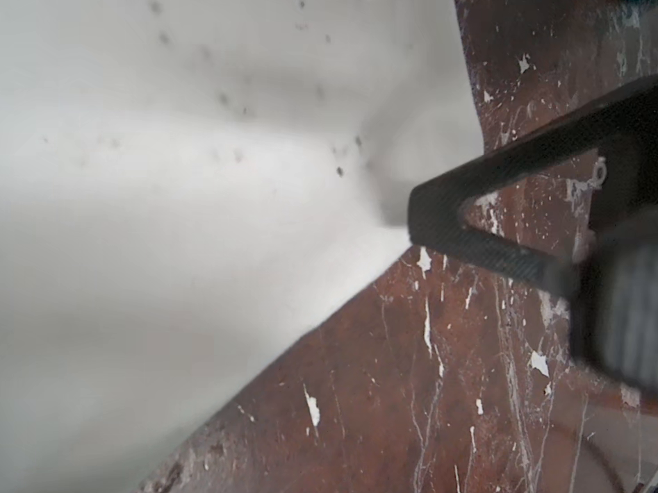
[INFO] true distance pixel [573, 41] to pixel [274, 157]: 29 cm.
[INFO] true distance pixel [343, 205] to pixel [256, 223]: 4 cm.
[INFO] true distance pixel [168, 123] to pixel [500, 303]: 21 cm.
[INFO] pixel [342, 139] camera distance: 16 cm.
